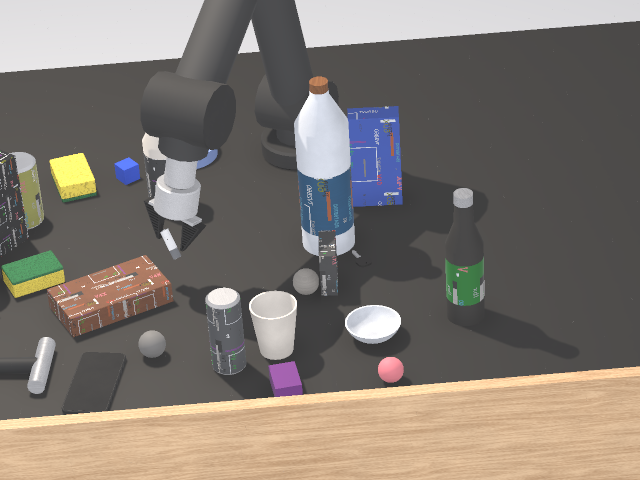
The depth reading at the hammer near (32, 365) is 336 cm.
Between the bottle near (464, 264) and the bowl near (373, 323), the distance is 19 cm.
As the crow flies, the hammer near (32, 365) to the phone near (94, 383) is 11 cm.
